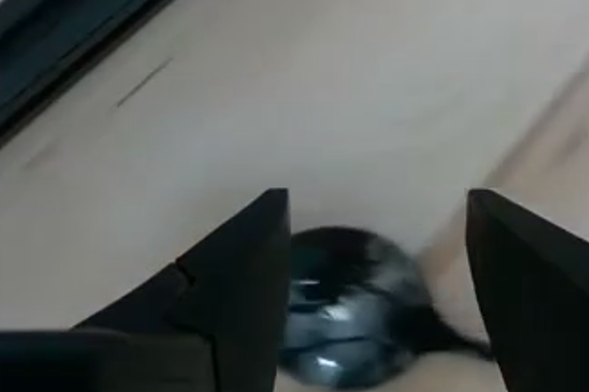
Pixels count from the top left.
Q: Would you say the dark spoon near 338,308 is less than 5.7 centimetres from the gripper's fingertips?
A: yes
